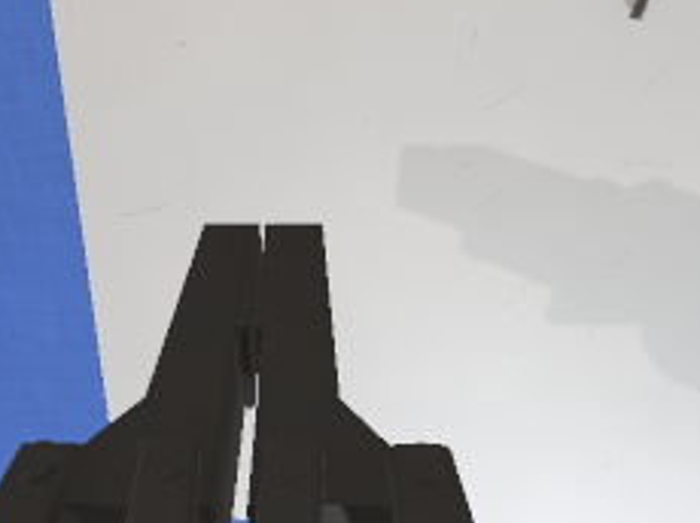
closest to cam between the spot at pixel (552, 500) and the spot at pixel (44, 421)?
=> the spot at pixel (44, 421)
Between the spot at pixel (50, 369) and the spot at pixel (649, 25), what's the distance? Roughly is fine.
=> roughly 22 centimeters
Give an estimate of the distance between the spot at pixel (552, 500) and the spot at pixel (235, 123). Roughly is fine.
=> roughly 20 centimeters
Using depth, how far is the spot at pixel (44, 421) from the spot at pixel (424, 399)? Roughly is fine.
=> roughly 14 centimeters
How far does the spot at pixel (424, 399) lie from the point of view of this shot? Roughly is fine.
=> roughly 23 centimeters
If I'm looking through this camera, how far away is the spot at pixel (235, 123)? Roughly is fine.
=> roughly 16 centimeters
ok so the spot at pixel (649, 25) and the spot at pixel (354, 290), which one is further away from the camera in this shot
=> the spot at pixel (354, 290)
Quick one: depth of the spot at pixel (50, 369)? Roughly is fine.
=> roughly 22 centimeters
